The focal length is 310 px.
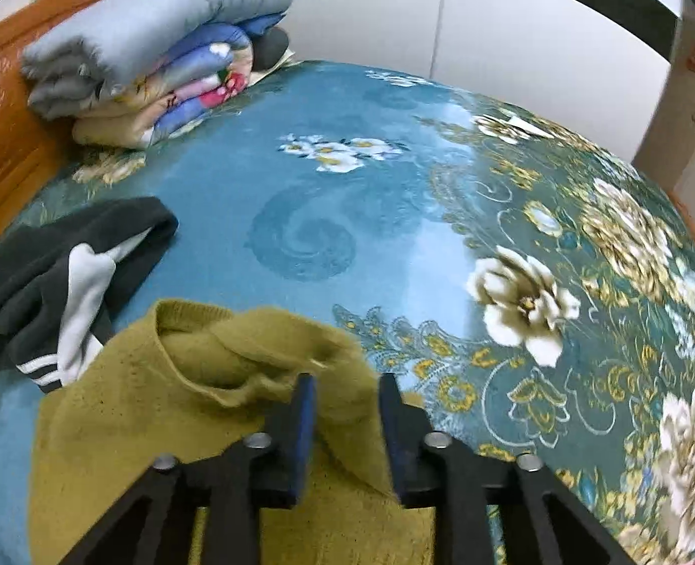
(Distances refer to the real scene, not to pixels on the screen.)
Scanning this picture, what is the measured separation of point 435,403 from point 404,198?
0.927ft

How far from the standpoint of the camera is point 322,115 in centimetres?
60.1

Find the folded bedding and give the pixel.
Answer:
(154, 59)

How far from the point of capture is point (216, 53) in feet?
1.84

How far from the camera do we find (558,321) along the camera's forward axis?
0.30 metres

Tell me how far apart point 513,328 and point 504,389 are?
7.3 centimetres

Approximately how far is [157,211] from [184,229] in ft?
0.20

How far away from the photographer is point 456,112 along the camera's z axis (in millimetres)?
655

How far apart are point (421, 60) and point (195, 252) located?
113.0 centimetres

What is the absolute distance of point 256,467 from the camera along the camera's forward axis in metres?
0.06

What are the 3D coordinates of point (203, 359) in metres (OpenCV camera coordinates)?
(-0.070, 0.036, 0.134)

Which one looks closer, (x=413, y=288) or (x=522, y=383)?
(x=522, y=383)

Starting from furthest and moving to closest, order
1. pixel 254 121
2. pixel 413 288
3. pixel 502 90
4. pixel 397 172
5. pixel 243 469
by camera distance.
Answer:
pixel 502 90
pixel 254 121
pixel 397 172
pixel 413 288
pixel 243 469

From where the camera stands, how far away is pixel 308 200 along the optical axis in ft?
1.36

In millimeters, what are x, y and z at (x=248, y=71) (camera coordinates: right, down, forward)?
(-282, -623, 716)

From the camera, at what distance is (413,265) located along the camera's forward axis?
1.133 feet

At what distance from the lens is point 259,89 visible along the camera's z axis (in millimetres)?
748

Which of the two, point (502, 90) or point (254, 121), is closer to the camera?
point (254, 121)
